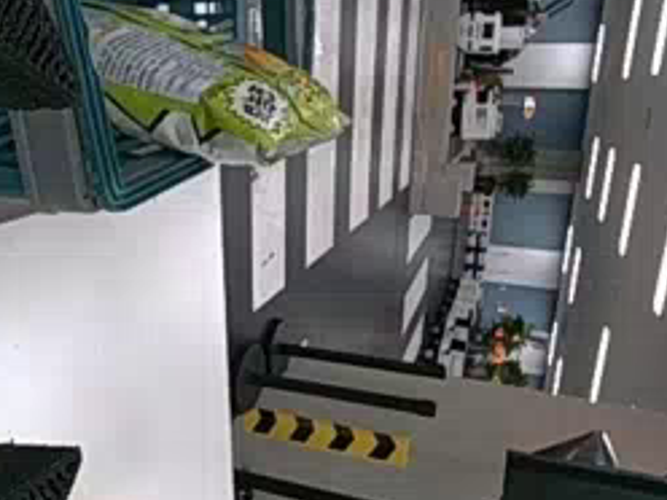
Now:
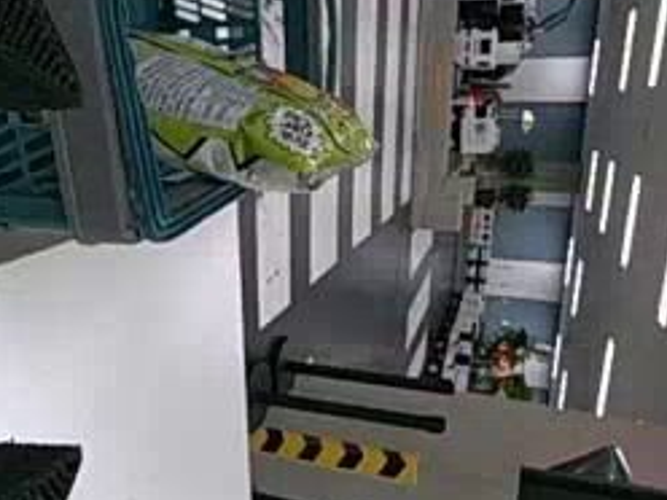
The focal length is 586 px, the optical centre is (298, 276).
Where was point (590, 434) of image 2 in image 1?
[582, 419]
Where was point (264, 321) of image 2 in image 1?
[258, 303]
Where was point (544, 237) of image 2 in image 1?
[543, 225]
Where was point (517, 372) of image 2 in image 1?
[513, 358]
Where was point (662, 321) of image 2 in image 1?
[658, 309]
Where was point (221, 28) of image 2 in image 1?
[200, 3]
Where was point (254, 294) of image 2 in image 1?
[246, 276]
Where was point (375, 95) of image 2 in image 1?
[374, 77]
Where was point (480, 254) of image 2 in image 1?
[478, 240]
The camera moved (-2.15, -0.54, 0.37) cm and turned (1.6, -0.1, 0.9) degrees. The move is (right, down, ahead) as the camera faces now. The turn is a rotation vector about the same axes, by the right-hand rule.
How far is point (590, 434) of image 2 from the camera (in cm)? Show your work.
Same point in image 1: (582, 419)
Lens distortion: small
Without the rotation = (582, 419) rotated by (-1.6, 0.1, -0.9) degrees = (588, 432)
Parallax in x = 588 - 590 = -2 px, too small to triangulate
Estimated depth ≈ 280.7 cm
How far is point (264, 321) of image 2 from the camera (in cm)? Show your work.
Same point in image 1: (258, 303)
Lens distortion: small
Without the rotation = (258, 303) rotated by (-1.6, 0.1, -0.9) degrees = (260, 320)
Parallax in x = 260 - 264 = -4 px, too small to triangulate
Estimated depth ≈ 284.8 cm
